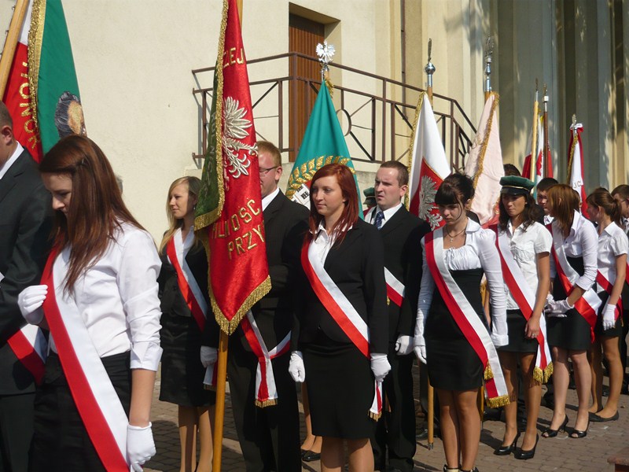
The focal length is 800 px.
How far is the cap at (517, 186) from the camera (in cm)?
503.0
